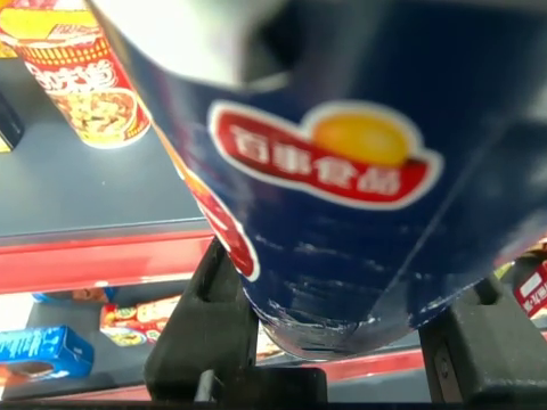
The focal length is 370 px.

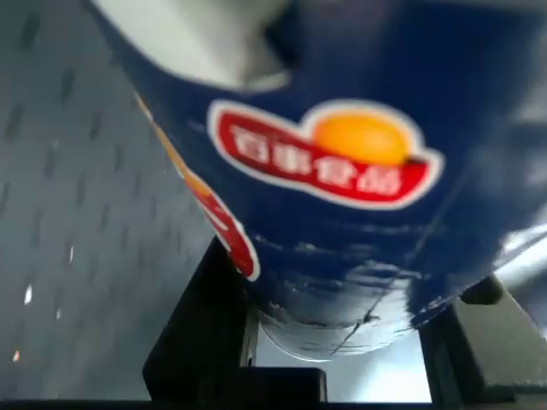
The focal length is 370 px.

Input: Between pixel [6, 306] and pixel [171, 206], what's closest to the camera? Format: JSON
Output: {"answer": "pixel [6, 306]"}
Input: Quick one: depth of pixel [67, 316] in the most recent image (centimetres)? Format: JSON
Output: {"answer_cm": 22}
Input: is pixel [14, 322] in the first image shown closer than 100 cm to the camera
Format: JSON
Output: {"answer": true}
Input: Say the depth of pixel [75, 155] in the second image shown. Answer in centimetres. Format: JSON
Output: {"answer_cm": 18}
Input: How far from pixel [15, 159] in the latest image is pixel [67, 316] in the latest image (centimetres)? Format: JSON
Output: {"answer_cm": 11}
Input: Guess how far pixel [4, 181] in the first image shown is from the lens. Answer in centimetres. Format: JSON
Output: {"answer_cm": 33}
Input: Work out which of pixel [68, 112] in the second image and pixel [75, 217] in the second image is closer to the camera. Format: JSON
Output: {"answer": "pixel [68, 112] in the second image"}
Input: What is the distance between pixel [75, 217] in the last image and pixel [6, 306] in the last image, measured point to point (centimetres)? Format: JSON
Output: {"answer_cm": 5}
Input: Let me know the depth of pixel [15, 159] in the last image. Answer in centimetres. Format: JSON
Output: {"answer_cm": 16}
